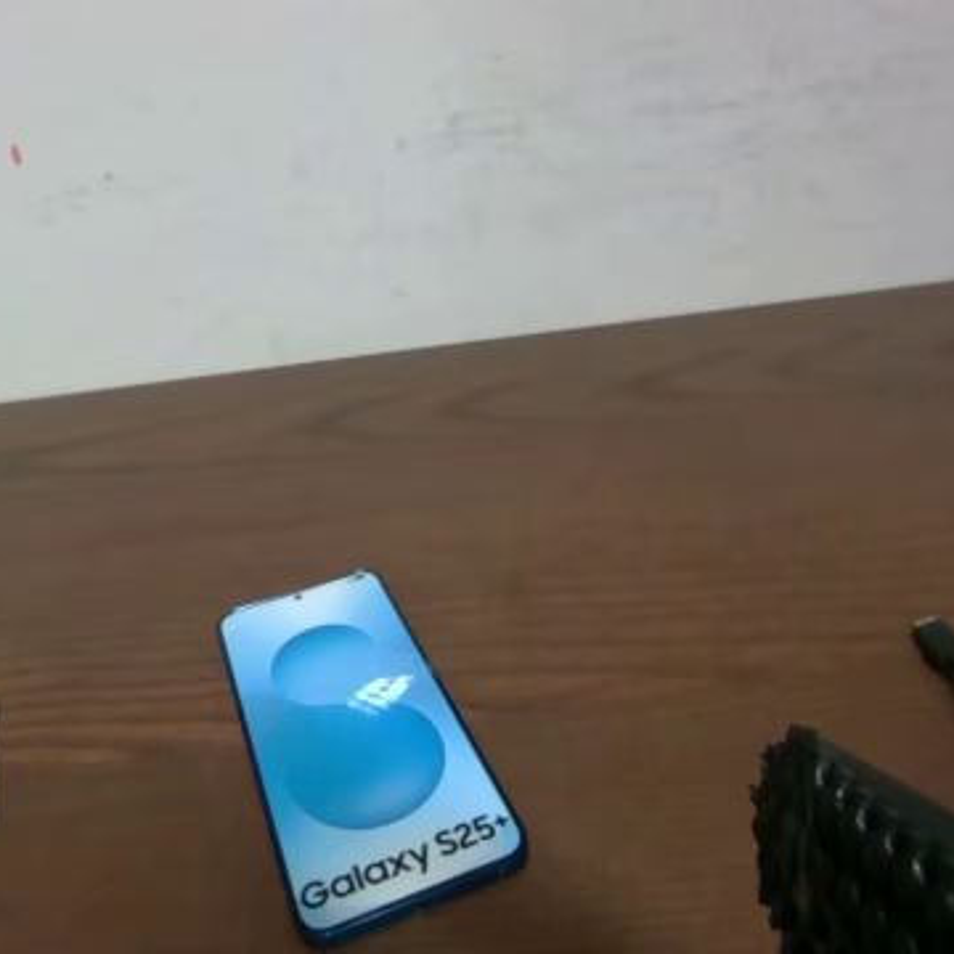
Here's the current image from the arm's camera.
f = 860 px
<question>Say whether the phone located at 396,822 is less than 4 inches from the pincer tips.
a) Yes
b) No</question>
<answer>b)</answer>
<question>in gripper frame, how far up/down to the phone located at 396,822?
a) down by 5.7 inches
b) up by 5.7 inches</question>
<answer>a)</answer>
